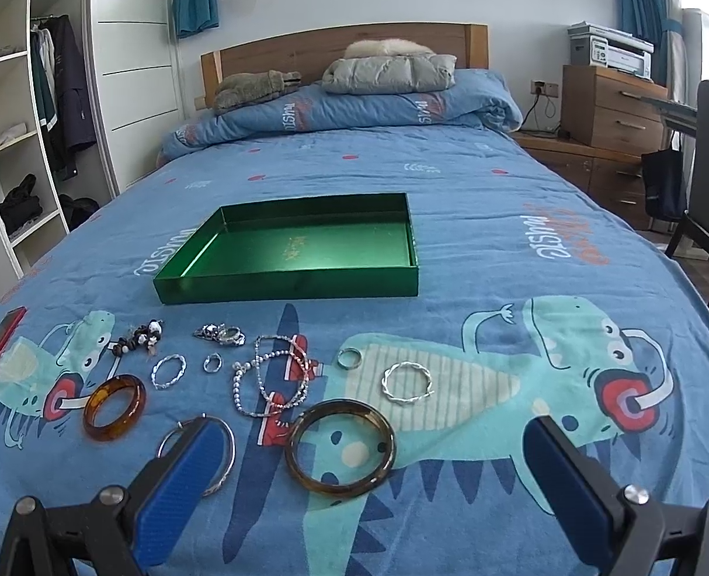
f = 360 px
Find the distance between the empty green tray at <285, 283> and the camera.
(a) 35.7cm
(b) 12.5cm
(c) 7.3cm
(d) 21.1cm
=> (a)
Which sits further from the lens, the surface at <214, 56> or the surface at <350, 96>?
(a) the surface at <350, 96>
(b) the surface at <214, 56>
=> (b)
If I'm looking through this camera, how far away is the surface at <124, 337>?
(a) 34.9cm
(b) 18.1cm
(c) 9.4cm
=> (a)
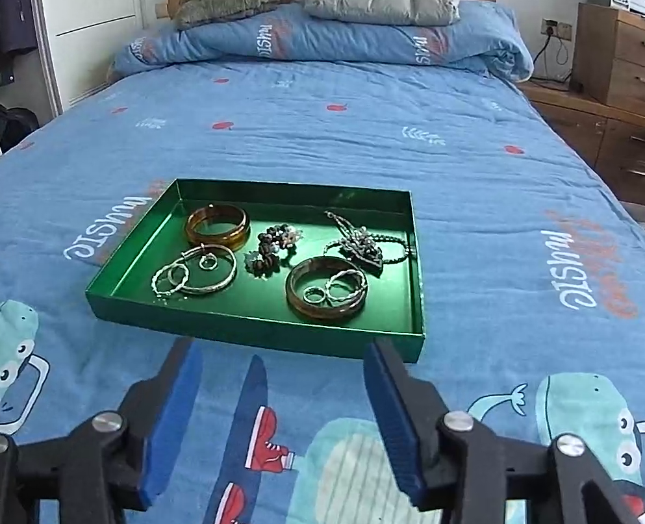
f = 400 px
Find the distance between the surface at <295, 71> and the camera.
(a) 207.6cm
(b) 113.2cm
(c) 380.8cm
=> (b)
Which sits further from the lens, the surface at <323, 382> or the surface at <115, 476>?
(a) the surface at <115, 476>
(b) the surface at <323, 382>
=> (b)
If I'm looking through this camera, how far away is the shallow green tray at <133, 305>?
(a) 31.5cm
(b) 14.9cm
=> (a)
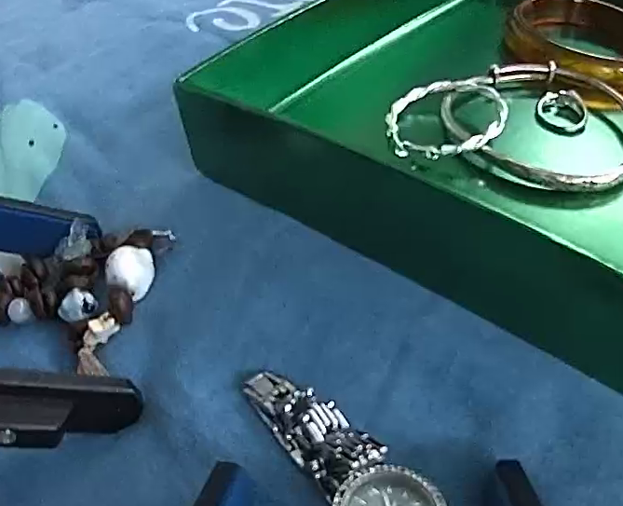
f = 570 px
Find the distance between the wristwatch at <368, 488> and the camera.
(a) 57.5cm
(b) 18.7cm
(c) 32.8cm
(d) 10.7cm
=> (d)
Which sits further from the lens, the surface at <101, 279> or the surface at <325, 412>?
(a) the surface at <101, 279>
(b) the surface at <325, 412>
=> (a)
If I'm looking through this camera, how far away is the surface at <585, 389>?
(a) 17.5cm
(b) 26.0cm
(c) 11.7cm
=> (c)
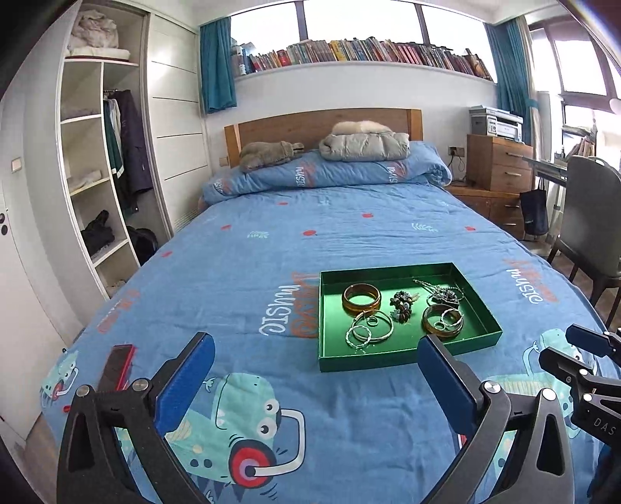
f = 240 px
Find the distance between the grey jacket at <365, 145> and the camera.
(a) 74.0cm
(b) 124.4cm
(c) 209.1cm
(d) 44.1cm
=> (b)
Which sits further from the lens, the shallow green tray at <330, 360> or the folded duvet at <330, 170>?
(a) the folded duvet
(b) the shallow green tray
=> (a)
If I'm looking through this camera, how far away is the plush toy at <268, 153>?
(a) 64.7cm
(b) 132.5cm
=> (b)
